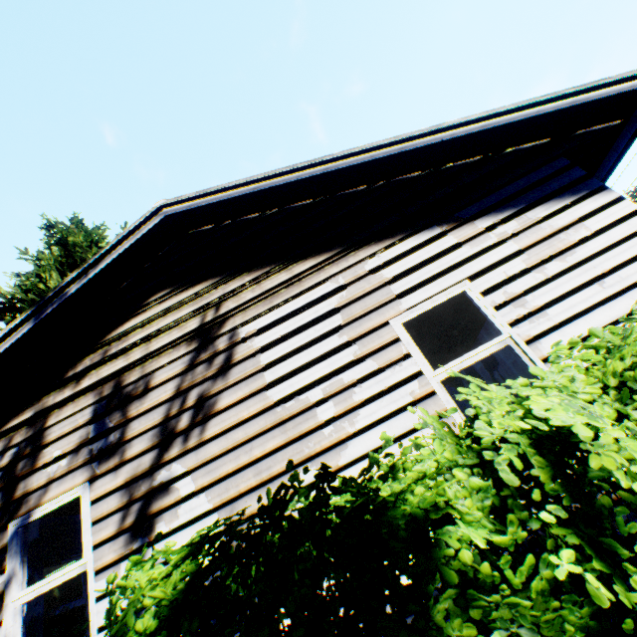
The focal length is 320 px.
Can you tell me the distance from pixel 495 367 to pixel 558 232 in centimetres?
583

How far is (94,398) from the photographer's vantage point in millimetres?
4219

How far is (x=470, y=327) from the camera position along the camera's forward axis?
7.77 metres

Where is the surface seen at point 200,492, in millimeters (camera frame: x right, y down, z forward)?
(-1251, 1843, 3379)

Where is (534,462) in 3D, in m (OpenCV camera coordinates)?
(0.92, 0.61, 1.35)

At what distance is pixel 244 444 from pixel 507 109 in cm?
508

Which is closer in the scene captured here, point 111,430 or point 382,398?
point 382,398

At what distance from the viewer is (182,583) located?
62.7 inches

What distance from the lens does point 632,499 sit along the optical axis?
4.12 ft

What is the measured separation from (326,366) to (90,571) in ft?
10.5

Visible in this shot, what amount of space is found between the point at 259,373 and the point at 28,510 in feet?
10.3

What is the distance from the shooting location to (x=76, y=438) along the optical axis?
402cm

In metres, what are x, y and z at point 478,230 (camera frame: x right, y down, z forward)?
(2.00, -1.10, 3.99)

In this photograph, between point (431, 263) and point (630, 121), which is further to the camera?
point (630, 121)

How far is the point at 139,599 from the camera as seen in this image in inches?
59.9

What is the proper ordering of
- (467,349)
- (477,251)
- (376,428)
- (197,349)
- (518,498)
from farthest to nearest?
(467,349) > (197,349) > (477,251) > (376,428) > (518,498)

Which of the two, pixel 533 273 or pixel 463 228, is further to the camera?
pixel 463 228

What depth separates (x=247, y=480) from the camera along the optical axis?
3.32 m

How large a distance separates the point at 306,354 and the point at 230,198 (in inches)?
100

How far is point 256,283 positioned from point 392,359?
7.02 ft

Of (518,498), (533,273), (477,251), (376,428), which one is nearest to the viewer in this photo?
(518,498)

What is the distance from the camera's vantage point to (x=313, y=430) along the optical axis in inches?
133

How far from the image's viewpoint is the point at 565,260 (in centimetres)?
356
